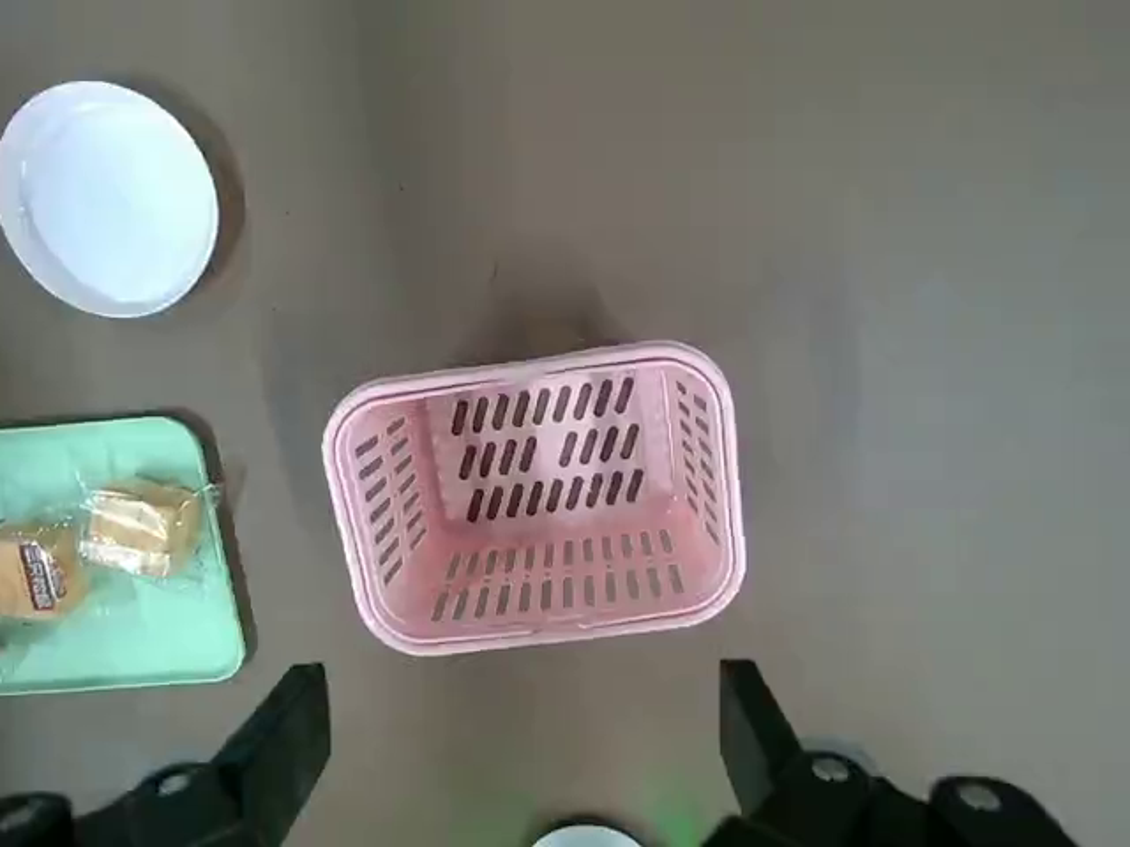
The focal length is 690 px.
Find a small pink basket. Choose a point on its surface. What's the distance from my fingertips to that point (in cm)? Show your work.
Where the fingertips would meet: at (529, 666), depth ~ 15.6 cm
Small pink basket: at (528, 609), depth ~ 51.6 cm
Ahead = object depth - fingertip depth = 51.6 - 15.6 = 36.0 cm
Right of the fingertips ~ -2.0 cm
Down from the fingertips ~ 8.4 cm
Straight-line distance = sqrt(ahead**2 + right**2 + down**2) = sqrt(36.0**2 + (-2.0)**2 + 8.4**2) = 37.0 cm
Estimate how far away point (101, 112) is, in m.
0.552
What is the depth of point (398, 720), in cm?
68.0
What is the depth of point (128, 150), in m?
0.561
